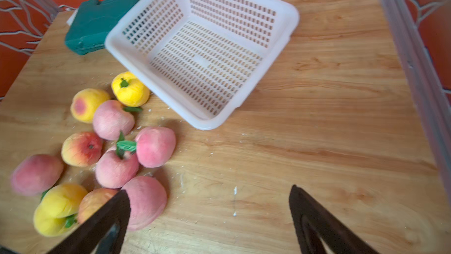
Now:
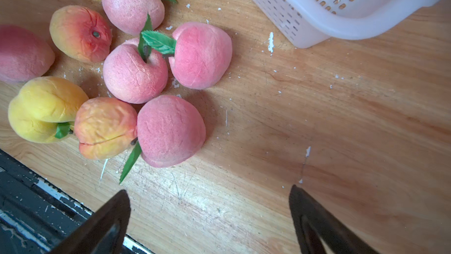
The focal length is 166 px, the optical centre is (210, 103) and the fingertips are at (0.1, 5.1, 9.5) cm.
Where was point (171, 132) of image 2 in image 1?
[137, 202]
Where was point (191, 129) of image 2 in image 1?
[151, 197]
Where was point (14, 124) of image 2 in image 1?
[38, 225]
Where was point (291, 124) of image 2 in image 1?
[222, 173]
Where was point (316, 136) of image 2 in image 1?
[238, 177]
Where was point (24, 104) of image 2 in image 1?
[45, 208]
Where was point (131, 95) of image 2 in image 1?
[113, 183]
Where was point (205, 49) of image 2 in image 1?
[152, 145]
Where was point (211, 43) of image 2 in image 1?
[155, 140]
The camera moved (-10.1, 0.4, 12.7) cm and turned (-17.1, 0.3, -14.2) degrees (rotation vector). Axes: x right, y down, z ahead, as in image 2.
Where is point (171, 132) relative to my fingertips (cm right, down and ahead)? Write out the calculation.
In image 1: (137, 202)
Lens distortion: small
With the camera's turn undone = (137, 202) rotated by (17.1, -0.3, 14.2) degrees = (129, 126)
Disparity in x = 129 - 171 = -42 px
Pixels from centre = 129 - 210 = -81 px
Depth = (focal length · move right - pixels from centre · move ahead) / disparity = (166 · (-10.1) - (-81) · 12.7) / (-42) = (-1676.6 - (-1028.7)) / (-42) = -647.9 / (-42) = 15.4 cm
Right of the camera ≈ -3.6 cm
Down from the camera ≈ 2.5 cm
From the fingertips = (right, down, depth) - fingertips = (-3.6, 2.5, 15.4) - (0.1, 5.1, 9.5) = (-3.7, -2.6, 5.9) cm
Between the fingers? no
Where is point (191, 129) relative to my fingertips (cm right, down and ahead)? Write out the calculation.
In image 1: (151, 197)
Lens distortion: small
With the camera's turn undone = (151, 197) rotated by (17.1, -0.3, 14.2) degrees = (142, 125)
Disparity in x = 142 - 191 = -49 px
Pixels from centre = 142 - 210 = -68 px
Depth = (focal length · move right - pixels from centre · move ahead) / disparity = (166 · (-10.1) - (-68) · 12.7) / (-49) = (-1676.6 - (-863.6)) / (-49) = -813 / (-49) = 16.6 cm
Right of the camera = (x - centre x) · depth / focal length = (191 - 210) · 16.6 / 166 = -1.9 cm
Down from the camera = (y - centre y) · depth / focal length = (129 - 103) · 16.6 / 166 = 2.6 cm
From the fingertips = (right, down, depth) - fingertips = (-1.9, 2.6, 16.6) - (0.1, 5.1, 9.5) = (-2.0, -2.5, 7.1) cm
Between the fingers? no
